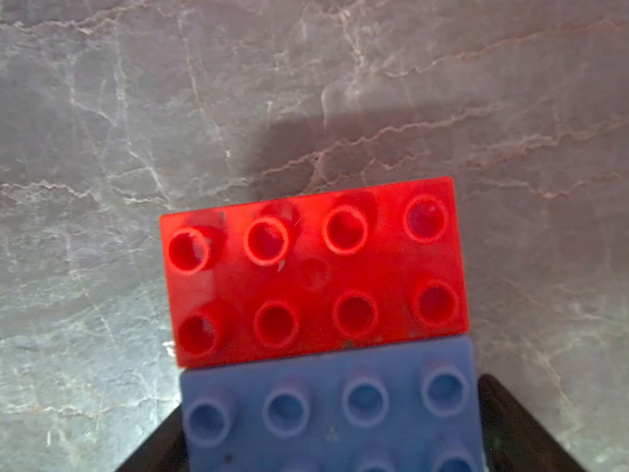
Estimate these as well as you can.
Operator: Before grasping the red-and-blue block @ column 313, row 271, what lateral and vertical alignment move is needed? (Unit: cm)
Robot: Left 0.8 cm; up 4.8 cm
